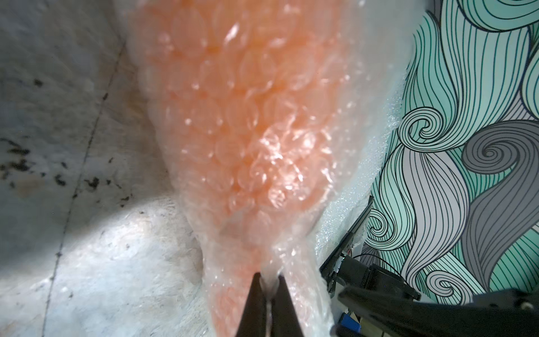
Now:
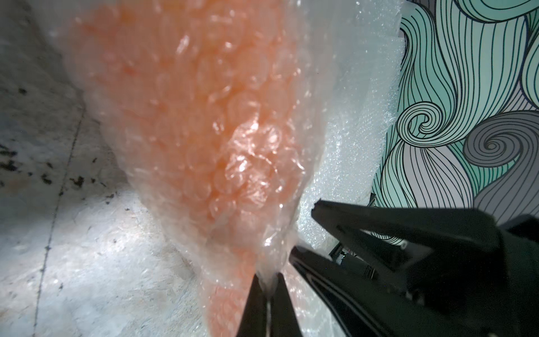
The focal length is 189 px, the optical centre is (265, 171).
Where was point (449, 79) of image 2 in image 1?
[451, 85]
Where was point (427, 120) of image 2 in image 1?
[428, 125]
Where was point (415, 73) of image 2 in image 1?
[418, 79]
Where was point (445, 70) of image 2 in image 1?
[447, 76]
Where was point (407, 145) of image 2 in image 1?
[407, 149]
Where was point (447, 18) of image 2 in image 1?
[452, 25]
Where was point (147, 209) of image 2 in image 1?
[162, 212]
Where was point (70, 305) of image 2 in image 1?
[80, 314]
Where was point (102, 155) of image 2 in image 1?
[119, 155]
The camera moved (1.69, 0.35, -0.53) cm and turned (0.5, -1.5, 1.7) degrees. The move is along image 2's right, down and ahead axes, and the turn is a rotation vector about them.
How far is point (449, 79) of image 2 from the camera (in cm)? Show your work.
In image 1: (451, 85)
Lens distortion: small
Without the rotation = (451, 85) rotated by (-0.5, 1.5, -1.7) degrees = (457, 79)
Shift in x = 457 - 449 = 8 px, too small to triangulate
Depth by eye ≈ 46.9 cm
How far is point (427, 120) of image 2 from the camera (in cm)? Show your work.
In image 1: (428, 125)
Lens distortion: small
Without the rotation = (428, 125) rotated by (-0.5, 1.5, -1.7) degrees = (435, 121)
Shift in x = 435 - 427 = 8 px, too small to triangulate
Depth by eye ≈ 51.7 cm
